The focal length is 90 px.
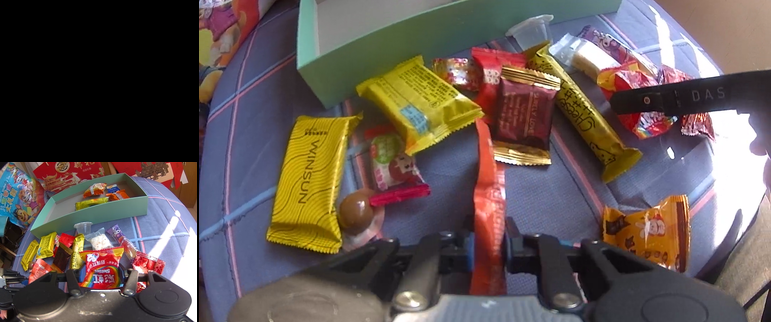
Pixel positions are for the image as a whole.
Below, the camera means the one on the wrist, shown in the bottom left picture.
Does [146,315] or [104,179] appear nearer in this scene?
[146,315]

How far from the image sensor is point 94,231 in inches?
9.21

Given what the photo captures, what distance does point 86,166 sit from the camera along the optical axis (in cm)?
28.6

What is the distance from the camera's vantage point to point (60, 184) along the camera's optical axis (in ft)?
1.138

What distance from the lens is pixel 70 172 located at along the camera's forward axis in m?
0.301

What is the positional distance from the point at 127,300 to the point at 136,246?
14.5 centimetres

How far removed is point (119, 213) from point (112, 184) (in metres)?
0.229

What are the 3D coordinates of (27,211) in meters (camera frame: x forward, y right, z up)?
(0.405, -0.469, 0.201)

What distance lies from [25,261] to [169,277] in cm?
40.2

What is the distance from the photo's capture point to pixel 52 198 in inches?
15.10

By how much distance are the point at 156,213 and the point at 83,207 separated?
0.717ft

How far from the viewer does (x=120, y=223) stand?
22.4 cm

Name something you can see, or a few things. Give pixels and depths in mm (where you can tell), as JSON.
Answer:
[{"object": "jelly cup", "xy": [83, 227], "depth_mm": 214}, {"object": "clear-wrapped white cake", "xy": [101, 242]}, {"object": "cartoon bag", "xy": [18, 196]}, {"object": "purple stick", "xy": [118, 235], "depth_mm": 188}, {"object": "mint green box", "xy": [110, 211], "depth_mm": 209}, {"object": "red foil pack", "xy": [147, 264], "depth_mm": 139}]

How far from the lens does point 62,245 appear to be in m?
0.204

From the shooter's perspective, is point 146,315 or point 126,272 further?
point 126,272

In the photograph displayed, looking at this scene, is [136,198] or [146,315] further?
[136,198]

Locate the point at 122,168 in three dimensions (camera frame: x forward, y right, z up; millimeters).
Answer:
(364, 114, 409)

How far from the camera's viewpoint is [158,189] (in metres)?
0.302
